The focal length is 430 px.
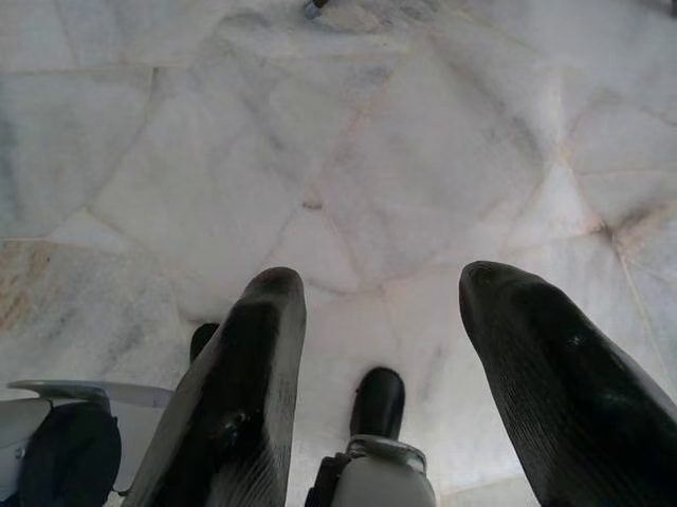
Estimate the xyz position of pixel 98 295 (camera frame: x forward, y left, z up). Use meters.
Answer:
(0.686, 0.388, -0.070)

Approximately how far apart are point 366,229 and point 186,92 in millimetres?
402

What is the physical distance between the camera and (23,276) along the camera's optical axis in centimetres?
69.9

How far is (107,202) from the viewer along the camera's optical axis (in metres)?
0.715

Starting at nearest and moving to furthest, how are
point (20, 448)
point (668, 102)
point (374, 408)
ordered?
point (20, 448)
point (374, 408)
point (668, 102)

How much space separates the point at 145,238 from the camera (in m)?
0.699

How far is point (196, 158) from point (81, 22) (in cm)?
40.4

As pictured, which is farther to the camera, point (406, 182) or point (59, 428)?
point (406, 182)

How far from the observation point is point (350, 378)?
642 mm

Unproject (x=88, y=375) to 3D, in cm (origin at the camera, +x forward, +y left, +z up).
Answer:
(66.6, 39.3, -19.3)

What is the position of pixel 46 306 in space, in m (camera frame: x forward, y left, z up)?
(0.688, 0.475, -0.089)

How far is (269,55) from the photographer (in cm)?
74.5

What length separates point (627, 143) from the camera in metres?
0.688

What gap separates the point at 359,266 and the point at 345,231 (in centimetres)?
6.0

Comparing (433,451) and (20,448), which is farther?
(433,451)

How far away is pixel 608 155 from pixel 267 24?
622mm

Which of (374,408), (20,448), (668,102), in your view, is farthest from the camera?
(668,102)

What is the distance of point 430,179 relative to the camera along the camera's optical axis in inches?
27.19

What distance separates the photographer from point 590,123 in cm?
69.7

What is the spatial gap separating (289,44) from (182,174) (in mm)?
295

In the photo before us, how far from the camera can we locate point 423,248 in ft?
2.202

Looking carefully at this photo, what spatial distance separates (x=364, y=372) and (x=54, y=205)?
58.9cm
